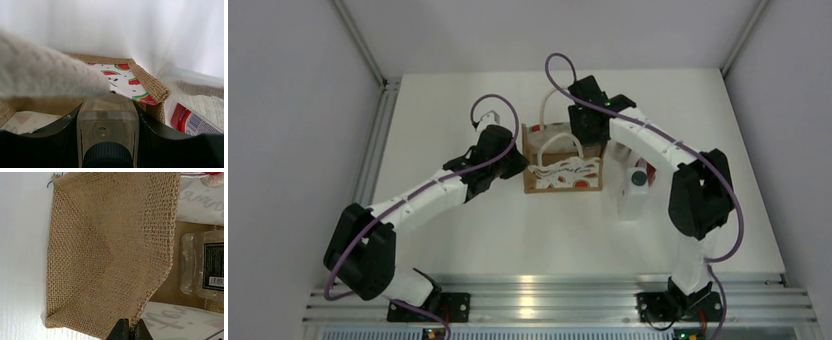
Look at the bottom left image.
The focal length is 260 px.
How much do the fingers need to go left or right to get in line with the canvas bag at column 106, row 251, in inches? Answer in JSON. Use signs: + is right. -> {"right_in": -0.7}
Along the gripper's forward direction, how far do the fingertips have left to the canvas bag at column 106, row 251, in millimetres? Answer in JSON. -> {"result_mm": 69}
